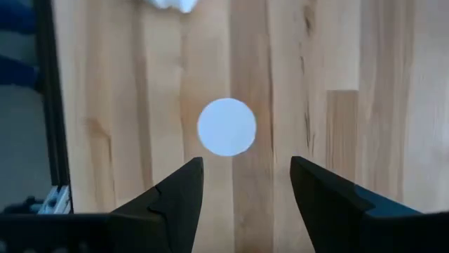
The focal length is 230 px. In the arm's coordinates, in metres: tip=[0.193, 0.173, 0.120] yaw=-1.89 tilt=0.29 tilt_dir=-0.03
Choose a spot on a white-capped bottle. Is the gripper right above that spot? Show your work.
White-capped bottle: pixel (226, 126)
Where the gripper would land: (250, 145)
Offset right in the image ~ -0.017 m
Offset up in the image ~ 0.014 m
Image right, in the arm's axes = (cos(yaw), sin(yaw)) = (cos(-1.89), sin(-1.89)) = (-0.314, -0.949)
Image up, in the arm's axes = (-sin(yaw), cos(yaw)) = (0.949, -0.314)
Move = offset right * image right + offset up * image up = -0.017 * (-0.314, -0.949) + 0.014 * (0.949, -0.314) = (0.019, 0.012) m
New position = tip + move = (0.193, 0.173) + (0.019, 0.012) = (0.212, 0.185) m
Distance to move = sqrt(0.019**2 + 0.012**2) = 0.022 m
Lined up (within 0.02 m)? 0.022 >= 0.02, so no
